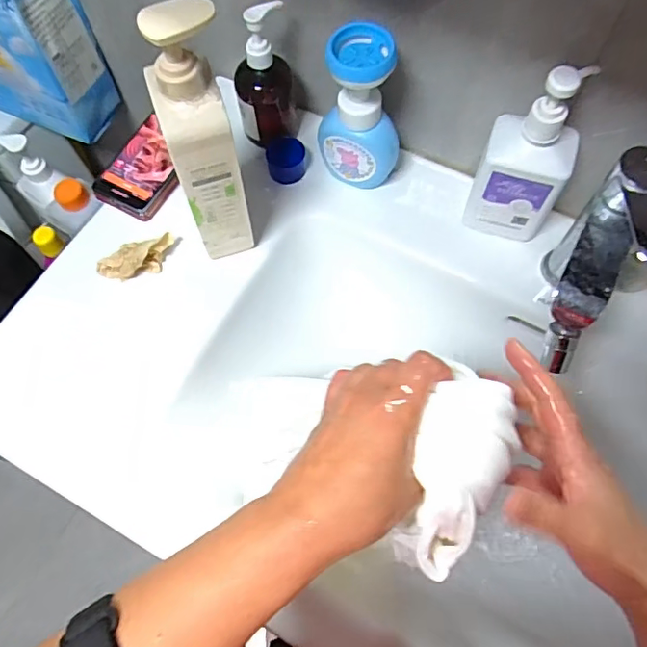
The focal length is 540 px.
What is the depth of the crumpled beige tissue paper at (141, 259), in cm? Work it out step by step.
Edge pixels: (97, 266), (176, 243)
Real size ≈ 8.9 cm
Size in pixels = √((176 - 97)² + (266 - 243)²) = 82 px
Distance = focal length × real size / size in pixels = 540 × 8.9 / 82 = 58.6 cm
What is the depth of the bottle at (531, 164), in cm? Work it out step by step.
Edge pixels: (563, 65), (501, 236)
Real size ≈ 17.6 cm
Size in pixels = √((563 - 501)² + (236 - 65)²) = 182 px
Distance = focal length × real size / size in pixels = 540 × 17.6 / 182 = 52.2 cm
